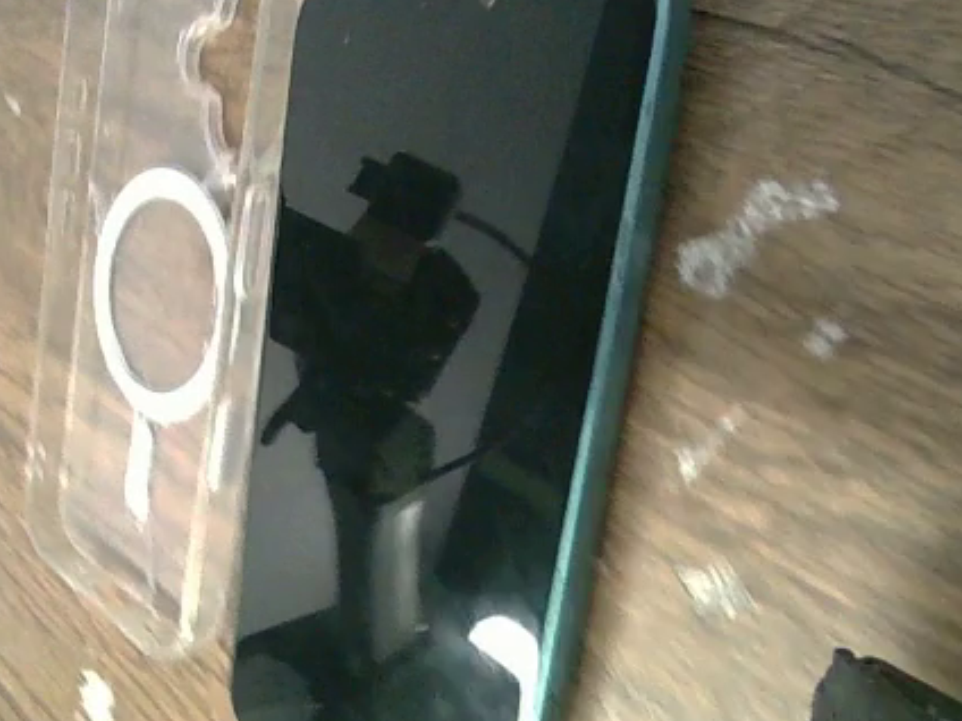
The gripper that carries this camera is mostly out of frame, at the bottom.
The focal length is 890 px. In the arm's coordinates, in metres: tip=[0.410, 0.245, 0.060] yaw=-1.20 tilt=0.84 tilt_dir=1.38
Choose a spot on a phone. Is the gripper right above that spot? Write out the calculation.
Phone: pixel (482, 98)
Going straight down, the gripper lands at: (595, 630)
Offset right in the picture ~ -0.015 m
Offset up in the picture ~ 0.075 m
Picture right, in the arm's axes = (cos(yaw), sin(yaw)) = (cos(-1.20), sin(-1.20)) = (0.362, -0.932)
Picture up, in the arm's axes = (-sin(yaw), cos(yaw)) = (0.932, 0.362)
Move = offset right * picture right + offset up * picture up = -0.015 * (0.362, -0.932) + 0.075 * (0.932, 0.362) = (0.064, 0.041) m
Goal = tip + move = (0.410, 0.245) + (0.064, 0.041) = (0.474, 0.286) m
Distance to move = sqrt(0.064**2 + 0.041**2) = 0.076 m
Lined up (within 0.02 m)? 0.076 >= 0.02, so no
